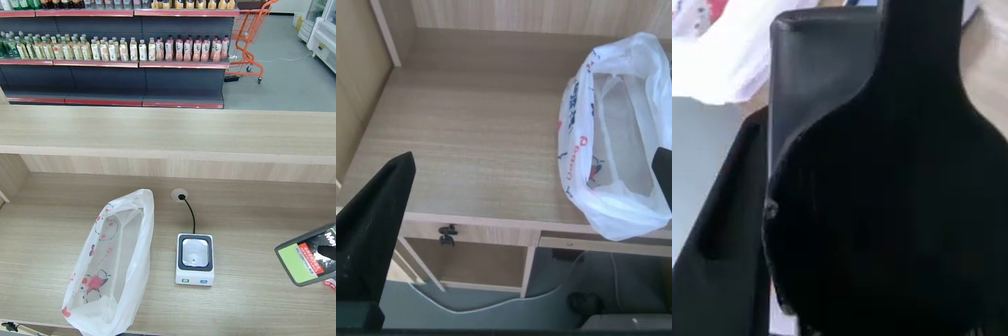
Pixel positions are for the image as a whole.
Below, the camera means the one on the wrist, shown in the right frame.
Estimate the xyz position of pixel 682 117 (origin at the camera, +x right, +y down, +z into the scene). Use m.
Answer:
(-0.568, -0.181, 1.580)

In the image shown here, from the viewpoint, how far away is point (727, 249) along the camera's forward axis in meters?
0.084

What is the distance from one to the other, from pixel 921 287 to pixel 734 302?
0.031 meters

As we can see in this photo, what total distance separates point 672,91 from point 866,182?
467mm

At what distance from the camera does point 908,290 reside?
6.7cm

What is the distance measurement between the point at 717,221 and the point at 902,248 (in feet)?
0.131

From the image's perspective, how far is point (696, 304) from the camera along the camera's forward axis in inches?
2.91

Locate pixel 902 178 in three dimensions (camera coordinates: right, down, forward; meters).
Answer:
(0.009, 0.001, 0.064)

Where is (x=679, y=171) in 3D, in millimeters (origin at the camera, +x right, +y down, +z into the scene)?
(-557, 12, 1531)

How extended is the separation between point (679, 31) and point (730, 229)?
52.6 centimetres

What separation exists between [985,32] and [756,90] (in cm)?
25.8

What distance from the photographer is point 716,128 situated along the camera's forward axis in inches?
58.83

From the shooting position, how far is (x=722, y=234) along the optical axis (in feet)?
0.282

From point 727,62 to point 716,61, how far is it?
0.013 m

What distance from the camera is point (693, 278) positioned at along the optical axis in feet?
0.255

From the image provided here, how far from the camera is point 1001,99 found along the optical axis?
0.388 m

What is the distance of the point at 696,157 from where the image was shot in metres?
1.511

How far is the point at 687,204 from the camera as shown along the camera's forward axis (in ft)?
4.872
